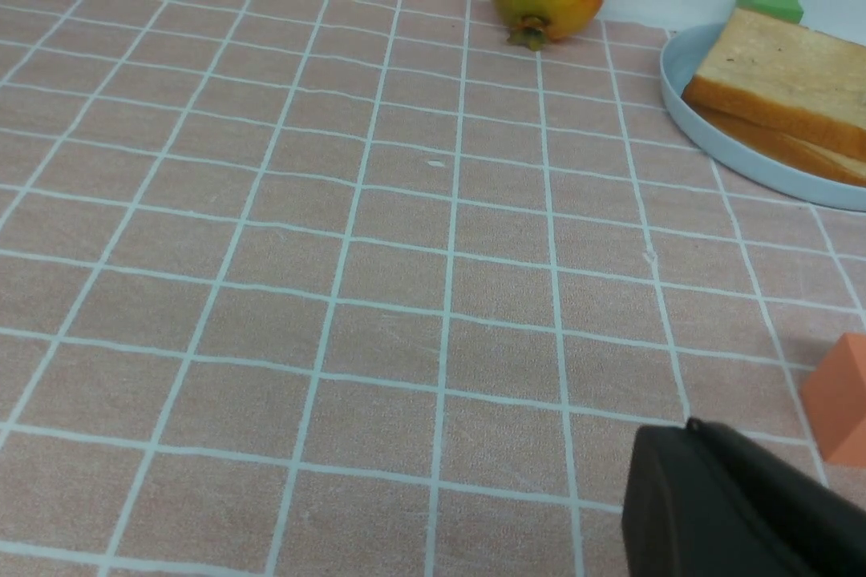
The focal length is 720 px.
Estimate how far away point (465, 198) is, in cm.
38.5
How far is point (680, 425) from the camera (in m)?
0.287
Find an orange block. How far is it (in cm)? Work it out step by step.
Pixel: (860, 401)
Edge pixels: (856, 333), (856, 466)
Size in pixels = 466 − 333 = 133 px
Physical size ≈ 5.0 cm
Distance = focal length × physical size / size in pixels = 720 × 5.0 / 133 = 27.1 cm
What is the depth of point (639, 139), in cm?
45.8
